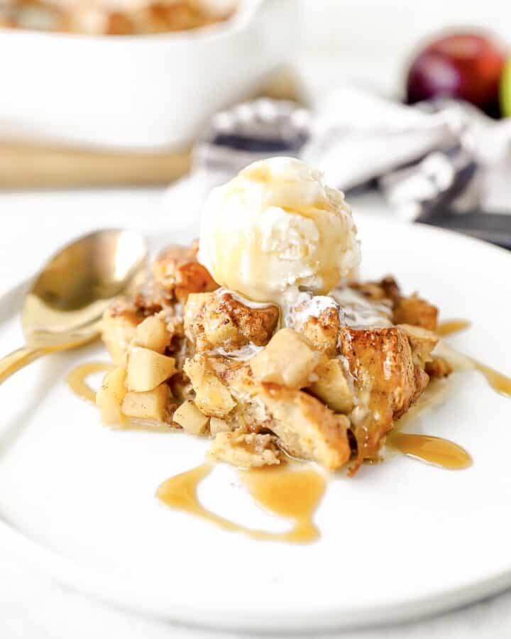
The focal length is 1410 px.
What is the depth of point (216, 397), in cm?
50.8
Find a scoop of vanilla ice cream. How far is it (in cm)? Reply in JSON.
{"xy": [278, 233], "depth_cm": 51.4}
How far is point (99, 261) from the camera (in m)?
0.62
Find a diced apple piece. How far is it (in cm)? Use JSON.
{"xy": [285, 361], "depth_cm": 49.2}
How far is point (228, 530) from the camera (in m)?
0.46
